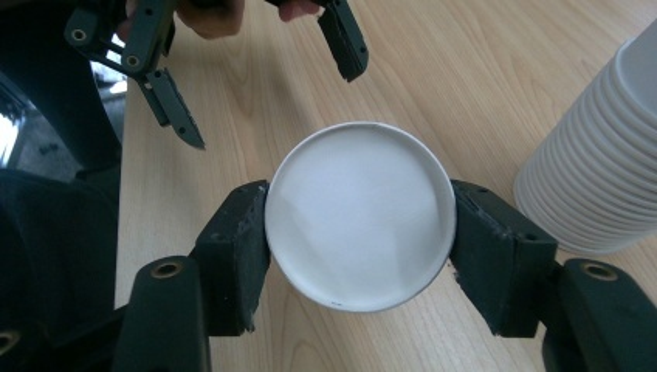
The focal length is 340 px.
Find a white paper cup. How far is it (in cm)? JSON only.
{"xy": [361, 206], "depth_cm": 9.3}
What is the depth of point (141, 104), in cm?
28.2
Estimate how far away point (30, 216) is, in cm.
26.0
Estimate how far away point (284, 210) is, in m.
0.094
